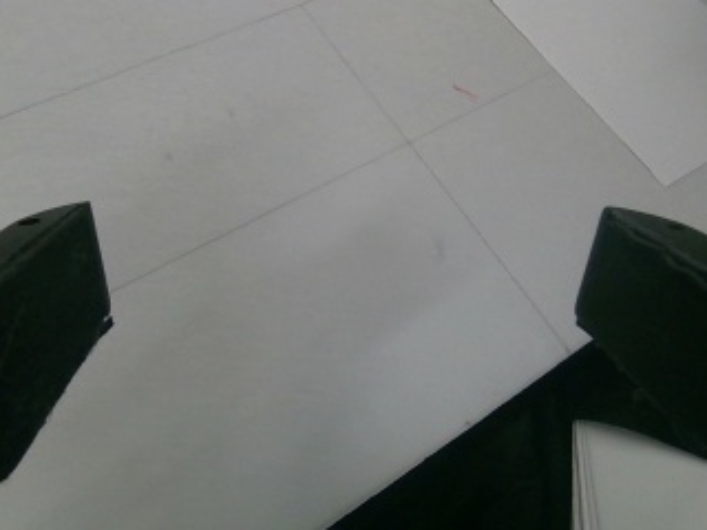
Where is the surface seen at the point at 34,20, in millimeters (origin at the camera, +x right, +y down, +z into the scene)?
(-146, -112, 205)

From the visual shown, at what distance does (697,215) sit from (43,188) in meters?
0.28

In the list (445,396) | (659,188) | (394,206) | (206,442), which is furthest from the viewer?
(659,188)

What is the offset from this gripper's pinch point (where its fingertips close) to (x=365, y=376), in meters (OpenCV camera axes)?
(0.009, 0.045, 0.066)

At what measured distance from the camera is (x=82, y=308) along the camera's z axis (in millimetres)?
78

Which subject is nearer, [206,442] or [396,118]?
[206,442]

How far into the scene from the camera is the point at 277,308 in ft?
0.58

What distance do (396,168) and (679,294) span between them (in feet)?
0.49

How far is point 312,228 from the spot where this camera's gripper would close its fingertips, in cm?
8.5

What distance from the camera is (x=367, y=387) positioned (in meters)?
0.17

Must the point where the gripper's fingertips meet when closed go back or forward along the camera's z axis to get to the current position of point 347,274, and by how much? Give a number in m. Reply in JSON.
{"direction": "forward", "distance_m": 0.079}

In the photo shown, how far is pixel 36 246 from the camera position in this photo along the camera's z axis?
0.07m

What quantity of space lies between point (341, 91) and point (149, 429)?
0.16 m

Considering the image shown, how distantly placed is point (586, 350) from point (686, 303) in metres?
0.14

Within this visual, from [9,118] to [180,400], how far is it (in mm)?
139

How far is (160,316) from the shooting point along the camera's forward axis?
0.17m

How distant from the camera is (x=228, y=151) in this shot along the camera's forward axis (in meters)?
0.20

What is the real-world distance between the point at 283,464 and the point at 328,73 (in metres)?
0.17

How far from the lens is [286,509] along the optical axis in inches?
6.04

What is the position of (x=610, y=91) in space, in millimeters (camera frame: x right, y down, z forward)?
(124, -84, 244)

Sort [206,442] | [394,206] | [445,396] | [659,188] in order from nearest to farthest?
[206,442], [445,396], [394,206], [659,188]

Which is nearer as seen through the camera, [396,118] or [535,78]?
[396,118]

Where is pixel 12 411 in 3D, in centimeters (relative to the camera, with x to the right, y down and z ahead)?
(-4.7, 2.0, 6.2)

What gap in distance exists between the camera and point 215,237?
18.3cm

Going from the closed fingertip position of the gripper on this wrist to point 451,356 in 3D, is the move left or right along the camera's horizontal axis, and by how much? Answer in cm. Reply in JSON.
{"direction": "right", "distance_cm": 4.1}

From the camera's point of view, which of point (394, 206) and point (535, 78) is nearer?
point (394, 206)

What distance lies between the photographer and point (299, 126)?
0.21 meters
